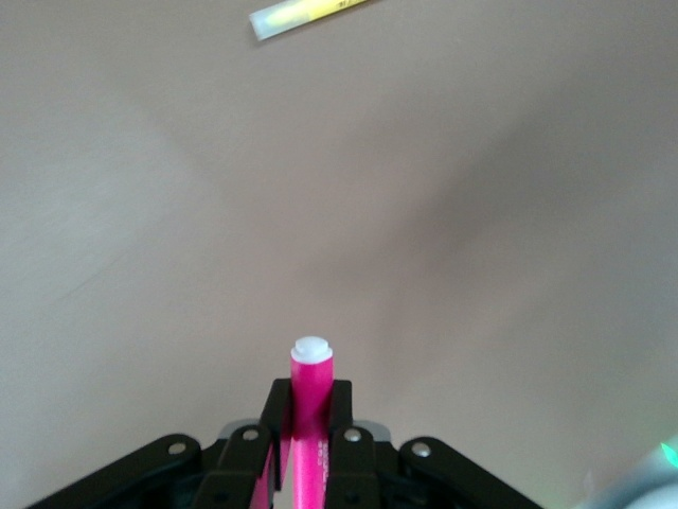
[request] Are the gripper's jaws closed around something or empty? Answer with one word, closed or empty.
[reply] closed
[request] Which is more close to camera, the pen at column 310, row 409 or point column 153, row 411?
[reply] Of the pen at column 310, row 409 and point column 153, row 411, the camera is closer to the pen at column 310, row 409.
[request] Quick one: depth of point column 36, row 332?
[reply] Judging by eye, point column 36, row 332 is 30.4 centimeters from the camera.
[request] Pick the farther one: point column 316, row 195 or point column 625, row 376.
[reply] Of point column 316, row 195 and point column 625, row 376, the more distant from the viewpoint is point column 625, row 376.
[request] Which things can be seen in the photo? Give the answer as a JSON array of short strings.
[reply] ["black gripper", "pink pen with a white end", "yellow pen-like object", "plain greyish surface", "pale rounded object with a green glow"]
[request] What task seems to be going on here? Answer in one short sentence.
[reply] A gripper is picking up or moving a pink pen.
